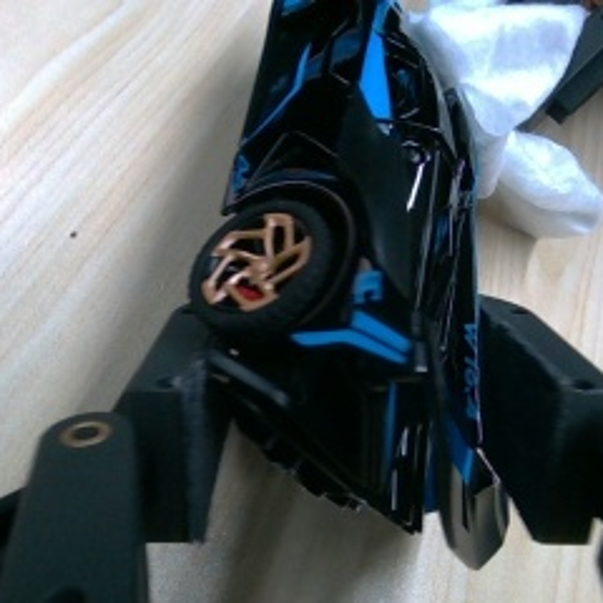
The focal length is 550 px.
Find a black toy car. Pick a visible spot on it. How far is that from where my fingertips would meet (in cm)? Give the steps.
Where the fingertips would meet: pixel (345, 337), depth ≈ 11.4 cm
Black toy car: pixel (332, 285), depth ≈ 7.6 cm
Ahead = object depth − fingertip depth = 7.6 − 11.4 = -3.8 cm
Right of the fingertips ≈ -0.5 cm
Down from the fingertips ≈ -1.0 cm
Total distance = √(ahead² + right² + down²) = √((-3.8)² + (-0.5)² + (-1.0)²) = 4.0 cm
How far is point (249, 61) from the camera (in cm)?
17.8
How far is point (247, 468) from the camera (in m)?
0.115
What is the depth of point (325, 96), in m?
0.088
